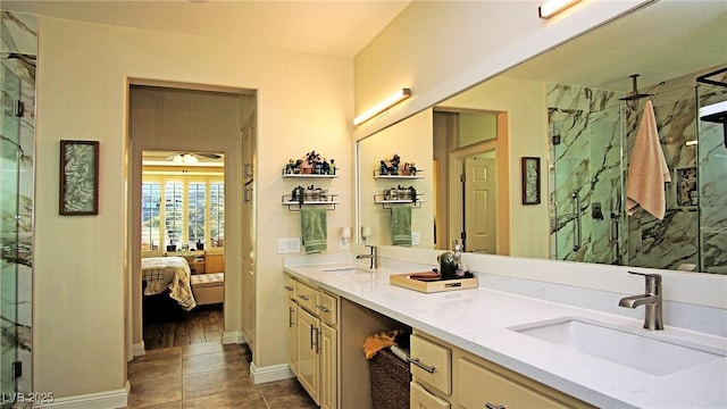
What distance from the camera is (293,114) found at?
11.4 ft

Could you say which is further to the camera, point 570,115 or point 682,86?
point 570,115

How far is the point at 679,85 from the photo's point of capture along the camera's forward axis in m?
1.34

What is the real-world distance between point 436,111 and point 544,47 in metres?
0.86

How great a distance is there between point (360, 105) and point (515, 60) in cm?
181

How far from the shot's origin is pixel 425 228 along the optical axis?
2770 millimetres

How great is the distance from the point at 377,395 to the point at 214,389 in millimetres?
1567

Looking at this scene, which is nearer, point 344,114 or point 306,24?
point 306,24

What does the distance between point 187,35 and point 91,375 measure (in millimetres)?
2556

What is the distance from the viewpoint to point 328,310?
2441 millimetres

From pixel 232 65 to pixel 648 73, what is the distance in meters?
2.85

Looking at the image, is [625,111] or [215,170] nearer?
[625,111]

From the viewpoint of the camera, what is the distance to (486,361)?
1266 mm

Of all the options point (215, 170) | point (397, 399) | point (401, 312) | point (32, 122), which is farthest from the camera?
point (215, 170)

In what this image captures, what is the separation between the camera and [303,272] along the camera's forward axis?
3.04m

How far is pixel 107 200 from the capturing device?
2.99 metres

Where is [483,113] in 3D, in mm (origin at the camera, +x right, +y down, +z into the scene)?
(631, -481, 2189)

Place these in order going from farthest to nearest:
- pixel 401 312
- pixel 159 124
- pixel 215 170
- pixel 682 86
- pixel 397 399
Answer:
pixel 215 170 → pixel 159 124 → pixel 397 399 → pixel 401 312 → pixel 682 86

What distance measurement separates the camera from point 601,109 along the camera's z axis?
162cm

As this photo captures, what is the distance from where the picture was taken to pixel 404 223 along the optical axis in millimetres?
3029

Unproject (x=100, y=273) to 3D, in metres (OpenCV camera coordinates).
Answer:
(-1.87, 0.49, 2.95)

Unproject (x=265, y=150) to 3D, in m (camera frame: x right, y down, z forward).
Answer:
(-0.80, -0.44, 3.38)

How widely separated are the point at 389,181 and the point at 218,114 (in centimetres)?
237
